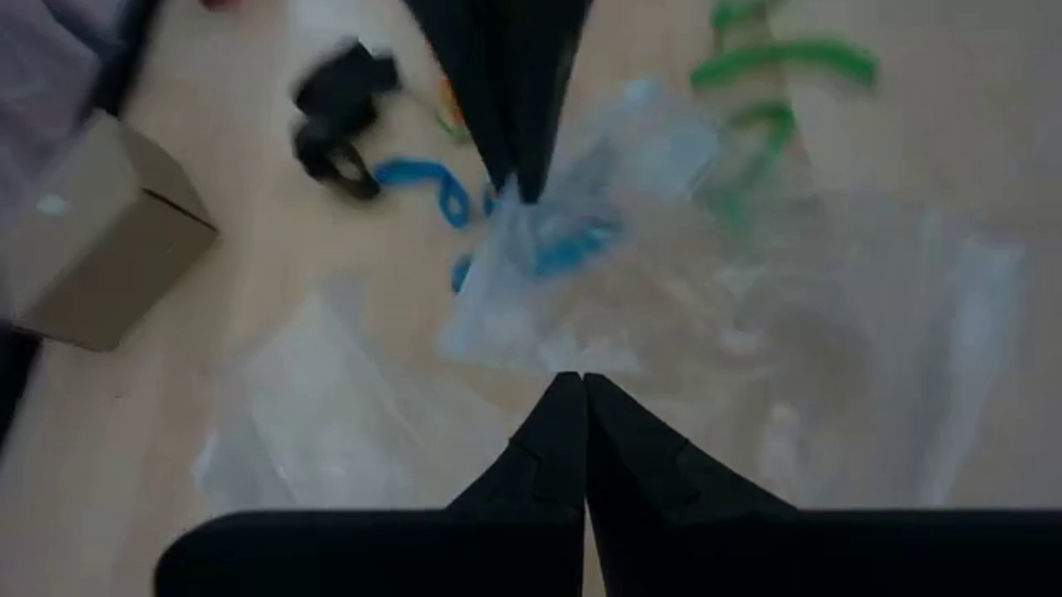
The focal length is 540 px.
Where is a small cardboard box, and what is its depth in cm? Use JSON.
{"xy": [112, 231], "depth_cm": 28.8}
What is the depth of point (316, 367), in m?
0.265
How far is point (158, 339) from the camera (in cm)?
31.5
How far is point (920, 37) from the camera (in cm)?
22.0
